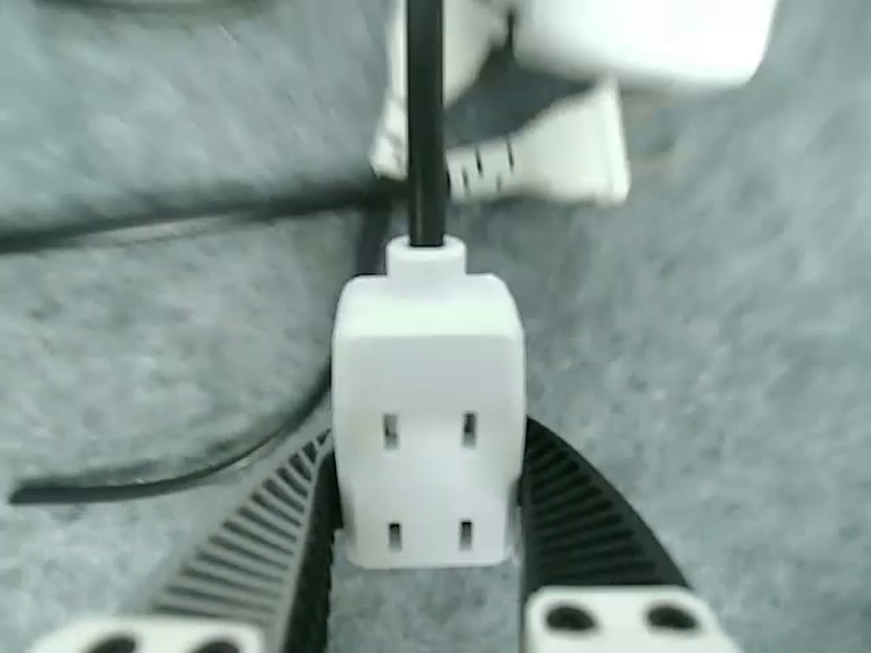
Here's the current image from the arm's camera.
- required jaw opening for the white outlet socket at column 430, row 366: 3.1 cm
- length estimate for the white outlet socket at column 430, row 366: 5.6 cm
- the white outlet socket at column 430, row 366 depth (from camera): 9.6 cm
